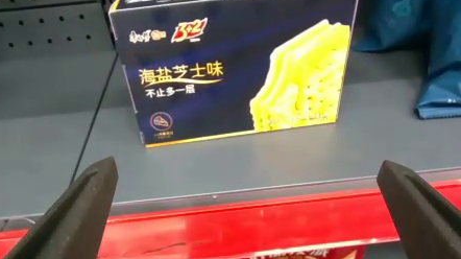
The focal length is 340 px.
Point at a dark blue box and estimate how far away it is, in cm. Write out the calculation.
Pixel: (233, 65)
Endpoints: (124, 69), (345, 69)
Size in the image = 345 - 124 = 221 px
True size ≈ 17.1 cm
Distance = focal length · true size / size in the image = 340 · 17.1 / 221 = 26.3 cm
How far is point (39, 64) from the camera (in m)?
0.424
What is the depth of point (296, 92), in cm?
27.8
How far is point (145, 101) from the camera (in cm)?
26.5
